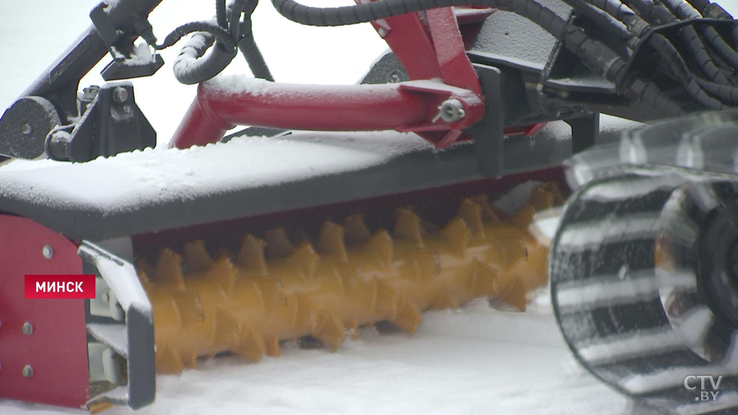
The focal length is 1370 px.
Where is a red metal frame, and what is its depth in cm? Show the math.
Position in the image: (361, 102)
Edge pixels: (172, 137), (473, 69)
Size in pixels = sqrt((473 - 172)^2 + (137 - 69)^2) = 309 px
True size: about 94.7 cm
Depth = focal length * true size / size in pixels = 1370 * 94.7 / 309 = 419.9 cm
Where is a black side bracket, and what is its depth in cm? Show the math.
Position in the image: (122, 331)
Edge pixels: (107, 251), (132, 407)
Size in pixels = sqrt((132 - 107)^2 + (407 - 251)^2) = 158 px
True size: about 39.8 cm
Depth = focal length * true size / size in pixels = 1370 * 39.8 / 158 = 345.1 cm
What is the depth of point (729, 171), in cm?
300.2
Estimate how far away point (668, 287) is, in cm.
377.3
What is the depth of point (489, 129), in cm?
418.2
